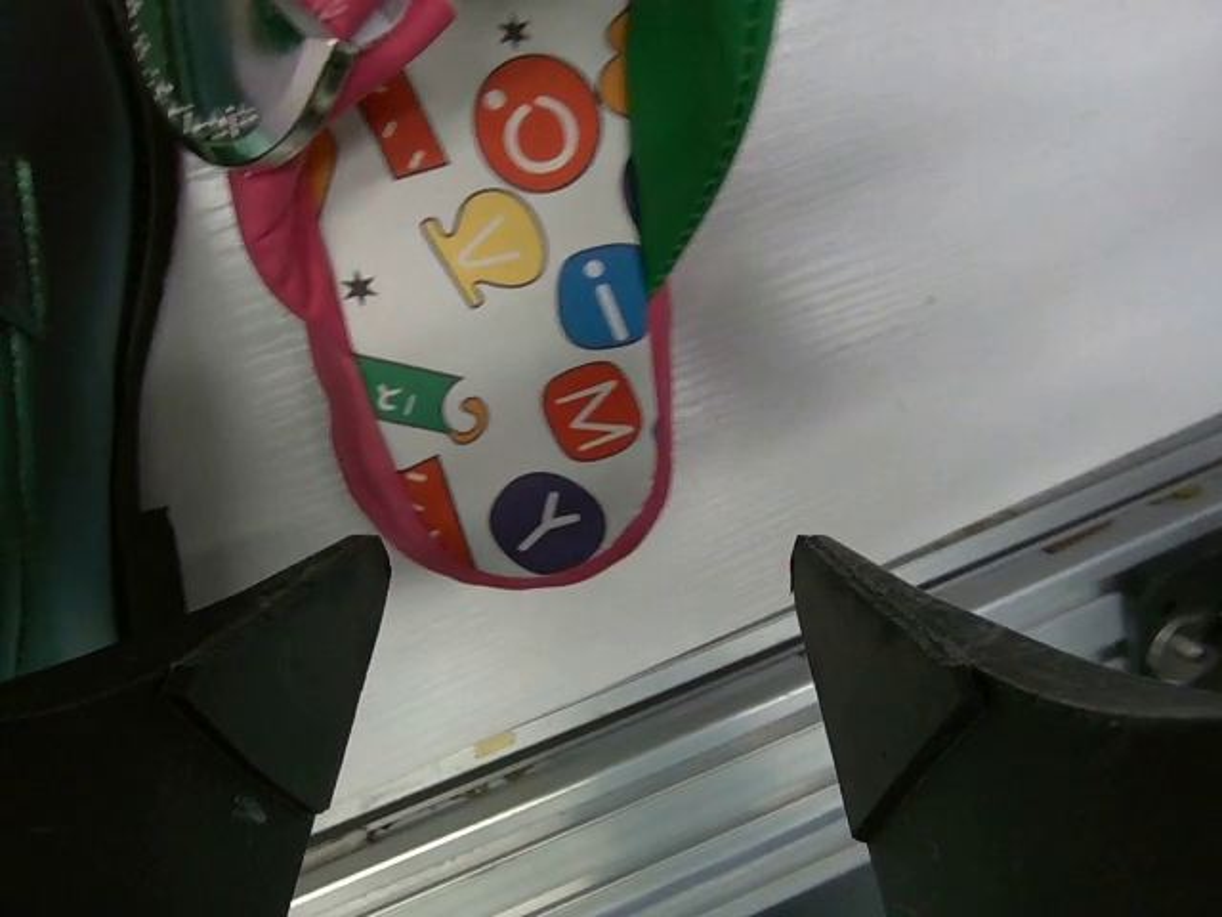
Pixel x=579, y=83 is 0.035 m above the tabletop.
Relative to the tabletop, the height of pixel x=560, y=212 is 0.037 m.
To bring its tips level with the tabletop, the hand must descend 0.064 m.
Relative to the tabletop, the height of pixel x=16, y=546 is 0.070 m.
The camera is 0.199 m above the tabletop.
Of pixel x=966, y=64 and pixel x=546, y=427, pixel x=966, y=64 is lower.
